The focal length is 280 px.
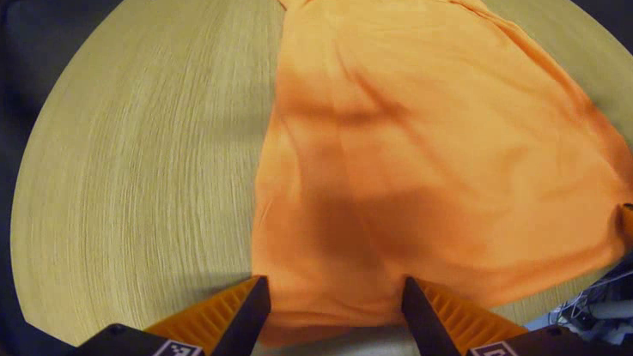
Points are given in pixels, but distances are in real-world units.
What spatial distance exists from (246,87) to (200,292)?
0.179 meters

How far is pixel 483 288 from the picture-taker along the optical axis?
130 mm

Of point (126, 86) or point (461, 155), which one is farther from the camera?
point (126, 86)

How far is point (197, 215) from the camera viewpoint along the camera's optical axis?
169mm

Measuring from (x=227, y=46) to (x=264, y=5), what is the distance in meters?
0.098

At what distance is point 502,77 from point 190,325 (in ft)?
0.973

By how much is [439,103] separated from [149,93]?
0.869 ft

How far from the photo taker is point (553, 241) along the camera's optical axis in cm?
13.2

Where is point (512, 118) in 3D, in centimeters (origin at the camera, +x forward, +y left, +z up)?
(17.2, -15.3, 5.3)

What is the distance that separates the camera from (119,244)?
165mm

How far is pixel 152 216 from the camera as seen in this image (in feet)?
0.563

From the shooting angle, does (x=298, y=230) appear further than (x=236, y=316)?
Yes

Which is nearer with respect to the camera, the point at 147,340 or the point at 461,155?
the point at 147,340

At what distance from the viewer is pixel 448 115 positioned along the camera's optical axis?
0.582 feet

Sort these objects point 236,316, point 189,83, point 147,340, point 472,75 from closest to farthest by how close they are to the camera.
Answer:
point 147,340 < point 236,316 < point 472,75 < point 189,83

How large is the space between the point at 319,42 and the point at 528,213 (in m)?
0.233

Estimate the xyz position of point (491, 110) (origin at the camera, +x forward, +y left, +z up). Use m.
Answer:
(0.177, -0.136, 0.060)

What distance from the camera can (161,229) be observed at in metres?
0.167

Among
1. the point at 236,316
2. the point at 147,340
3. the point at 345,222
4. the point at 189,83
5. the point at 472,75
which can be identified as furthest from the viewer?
the point at 189,83

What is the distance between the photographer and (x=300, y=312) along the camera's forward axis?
0.139 meters

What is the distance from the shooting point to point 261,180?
0.173 meters

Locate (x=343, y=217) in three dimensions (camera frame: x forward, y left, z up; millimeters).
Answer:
(156, -16, -26)

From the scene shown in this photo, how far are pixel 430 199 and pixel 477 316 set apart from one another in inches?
3.34
